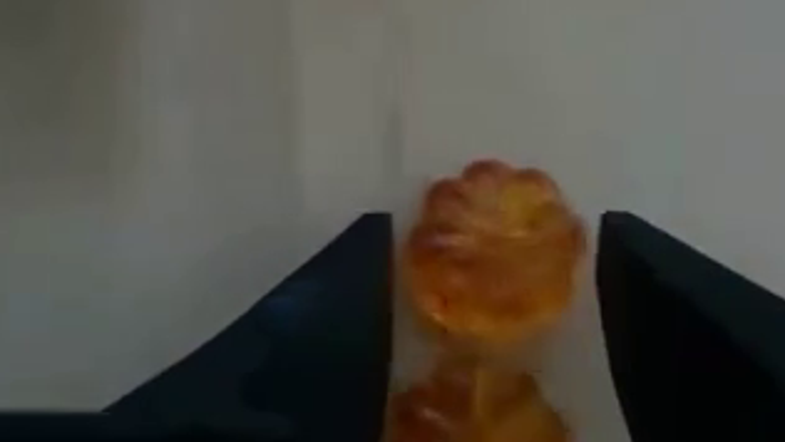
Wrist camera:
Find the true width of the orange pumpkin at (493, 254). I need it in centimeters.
around 2.1 cm

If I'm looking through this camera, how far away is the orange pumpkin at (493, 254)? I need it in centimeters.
around 9.8 cm

